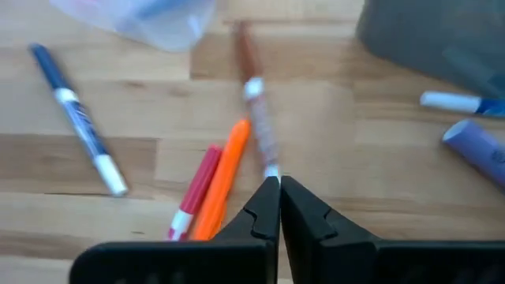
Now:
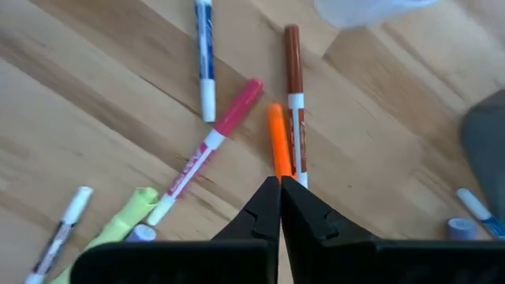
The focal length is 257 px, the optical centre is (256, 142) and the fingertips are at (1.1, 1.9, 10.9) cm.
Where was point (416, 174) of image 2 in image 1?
[360, 114]
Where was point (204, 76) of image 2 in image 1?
[93, 156]
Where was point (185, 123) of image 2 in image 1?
[100, 209]
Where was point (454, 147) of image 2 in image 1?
[374, 64]
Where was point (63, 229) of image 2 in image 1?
out of view
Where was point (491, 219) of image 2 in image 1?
[485, 104]
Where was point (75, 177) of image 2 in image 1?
out of view
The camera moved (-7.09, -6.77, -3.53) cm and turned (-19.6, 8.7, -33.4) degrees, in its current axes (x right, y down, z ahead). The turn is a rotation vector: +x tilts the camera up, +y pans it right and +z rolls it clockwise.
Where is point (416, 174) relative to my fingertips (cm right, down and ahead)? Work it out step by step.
Same point in image 1: (360, 114)
Lens distortion: small
Without the rotation = (360, 114) rotated by (19.6, -8.7, 33.4) degrees = (346, 81)
Parallax in y = 81 - 174 = -93 px
Pixels from centre = 81 - 142 = -61 px
Depth = (focal length · move down - pixels from centre · move ahead) / parallax = (257 · (-6.77) - (-61) · (-3.53)) / (-93) = (-1739.89 - 215.33) / (-93) = -1955.22 / (-93) = 21.0 cm
Right of the camera ≈ 13.2 cm
Down from the camera ≈ 2.7 cm
From the fingertips = (right, down, depth) - fingertips = (13.2, 2.7, 21.0) - (1.1, 1.9, 10.9) = (12.1, 0.8, 10.1) cm
Is that point where the fingertips would close? no
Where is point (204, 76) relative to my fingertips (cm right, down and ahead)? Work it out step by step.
Same point in image 1: (93, 156)
Lens distortion: small
Without the rotation = (93, 156) rotated by (19.6, -8.7, 33.4) degrees = (63, -64)
Parallax in x = 63 - 204 = -141 px
Pixels from centre = 63 - 256 = -193 px
Depth = (focal length · move right - pixels from centre · move ahead) / parallax = (257 · (-7.09) - (-193) · (-3.53)) / (-141) = (-1822.13 - 681.29) / (-141) = -2503.42 / (-141) = 17.8 cm
Right of the camera = (x - centre x) · depth / focal length = (204 - 256) · 17.8 / 257 = -3.6 cm
Down from the camera = (y - centre y) · depth / focal length = (76 - 142) · 17.8 / 257 = -4.6 cm
From the fingertips = (right, down, depth) - fingertips = (-3.6, -4.6, 17.8) - (1.1, 1.9, 10.9) = (-4.7, -6.5, 6.9) cm
Is that point where the fingertips would close? no
